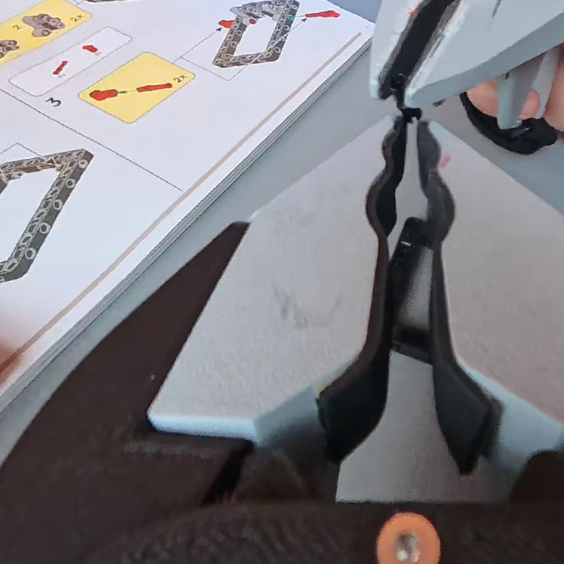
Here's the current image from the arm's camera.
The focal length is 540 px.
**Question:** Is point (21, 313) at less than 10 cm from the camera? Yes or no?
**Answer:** no

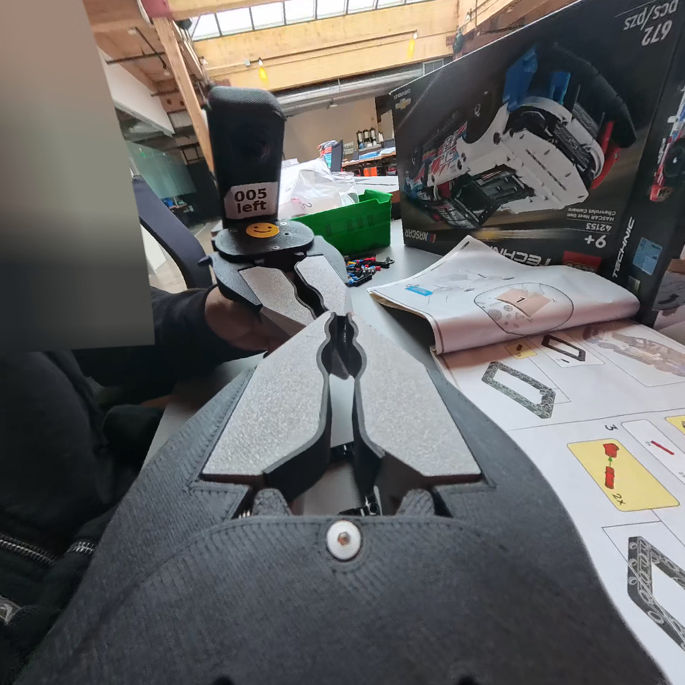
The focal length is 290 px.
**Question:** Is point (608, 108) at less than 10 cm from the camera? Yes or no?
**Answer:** no

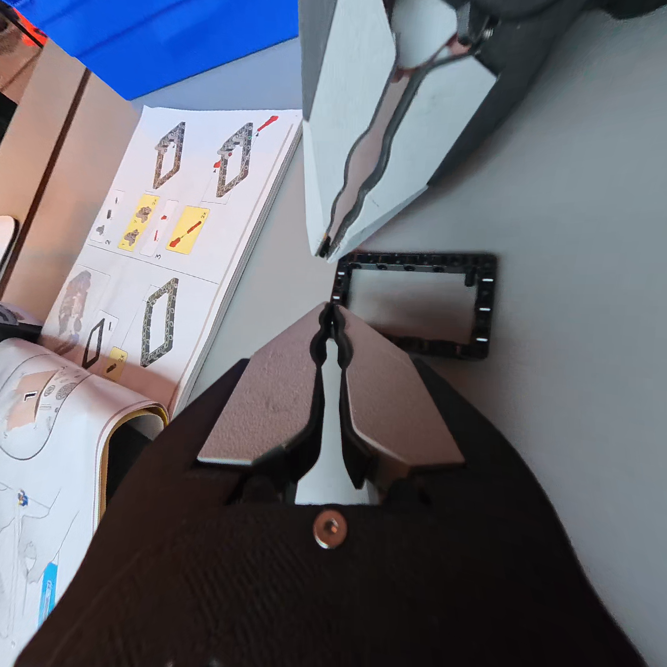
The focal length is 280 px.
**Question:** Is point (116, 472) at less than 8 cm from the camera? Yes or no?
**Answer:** no

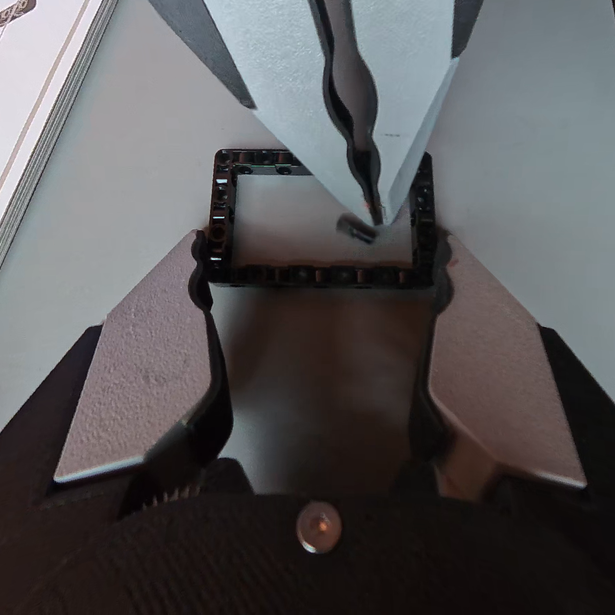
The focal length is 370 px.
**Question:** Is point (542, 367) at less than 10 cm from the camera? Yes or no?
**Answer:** yes

